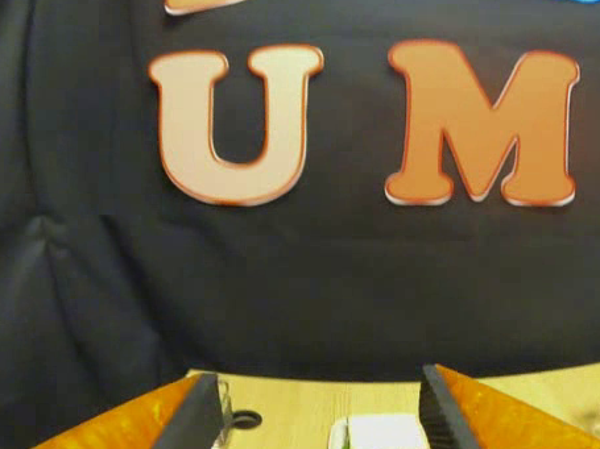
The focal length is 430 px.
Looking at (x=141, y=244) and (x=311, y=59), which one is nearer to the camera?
(x=311, y=59)

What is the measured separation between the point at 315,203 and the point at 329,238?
3.07 inches

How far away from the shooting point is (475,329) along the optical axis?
0.772 meters

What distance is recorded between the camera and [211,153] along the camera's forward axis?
2.537 feet

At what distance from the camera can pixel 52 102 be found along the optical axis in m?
0.795

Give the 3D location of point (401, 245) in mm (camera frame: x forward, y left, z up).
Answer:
(755, -185, -46)

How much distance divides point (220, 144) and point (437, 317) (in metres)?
0.564

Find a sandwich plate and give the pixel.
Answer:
(376, 444)

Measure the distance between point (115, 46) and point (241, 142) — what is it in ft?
1.295

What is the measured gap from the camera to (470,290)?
756mm

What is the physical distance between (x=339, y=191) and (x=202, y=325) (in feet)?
1.377

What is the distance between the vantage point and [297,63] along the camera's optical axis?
0.726 metres

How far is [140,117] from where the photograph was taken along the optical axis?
79.1 centimetres

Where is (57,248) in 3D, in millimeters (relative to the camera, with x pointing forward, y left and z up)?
(821, 534, -70)

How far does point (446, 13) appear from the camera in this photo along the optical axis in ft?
2.234

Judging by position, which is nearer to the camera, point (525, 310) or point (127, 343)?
point (525, 310)

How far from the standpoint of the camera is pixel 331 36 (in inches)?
28.17
